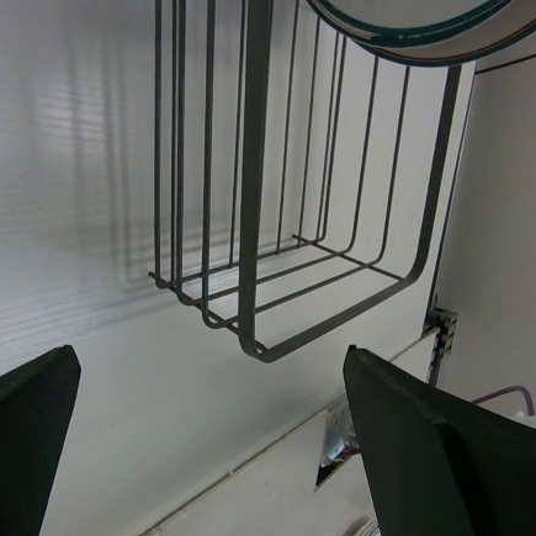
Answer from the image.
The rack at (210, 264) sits 23.5 cm from the gripper's fingertips.
